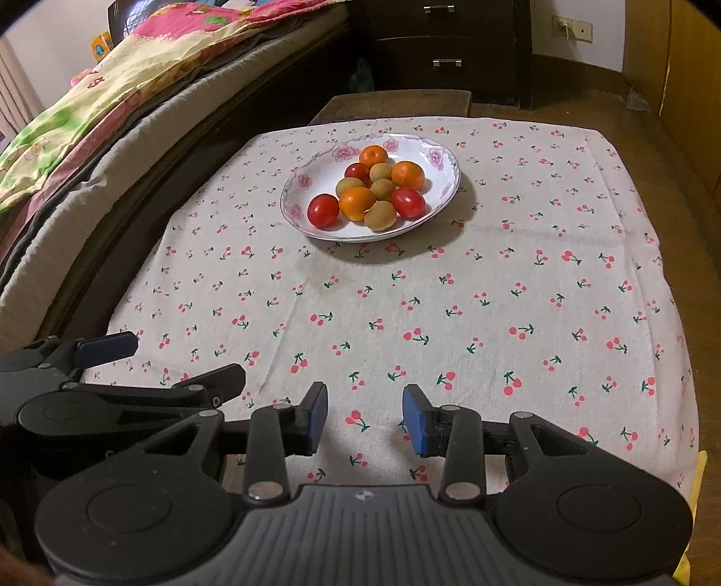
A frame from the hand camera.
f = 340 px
So how far away from us is the spot at x=302, y=52 in this picture, in centimeters? Roughly is fine. Leave out the unit. -> 63
Distance of the spot at x=229, y=240 from the lens, in centimeters? Roughly is fine. Leave out the unit. -> 36
What depth would a depth sensor at the camera report for the spot at x=207, y=450, in centimeters? Roughly is fine. Leave out the unit. -> 7
Is the spot at x=513, y=59 farther from the camera than the spot at x=499, y=285, or is it the other way around? -> spot at x=513, y=59
If I'm looking through this camera, how far away is the spot at x=337, y=233, in centimeters? Roughly is fine. Leave out the unit. -> 32
Determine whether the spot at x=281, y=451 is located at a distance greater than 4 centimetres from the camera. -> Yes
